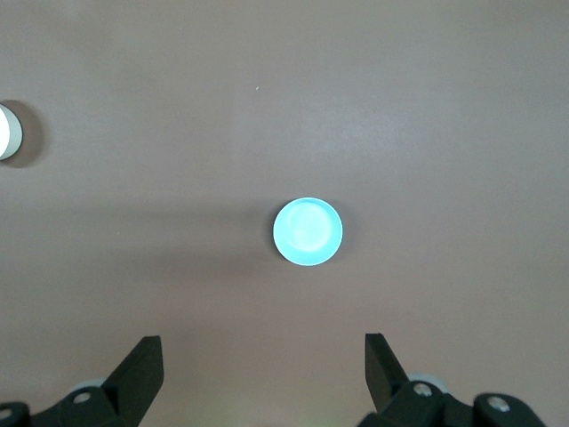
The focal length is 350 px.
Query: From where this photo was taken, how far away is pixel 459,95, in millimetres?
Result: approximately 593 mm
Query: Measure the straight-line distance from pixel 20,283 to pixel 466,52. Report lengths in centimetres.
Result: approximately 92.9 cm
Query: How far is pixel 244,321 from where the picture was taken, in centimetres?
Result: approximately 67.2 cm
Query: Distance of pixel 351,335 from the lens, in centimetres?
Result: approximately 67.1 cm
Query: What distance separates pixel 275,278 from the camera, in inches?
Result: approximately 25.8 in
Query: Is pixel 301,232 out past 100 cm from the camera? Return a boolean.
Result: false
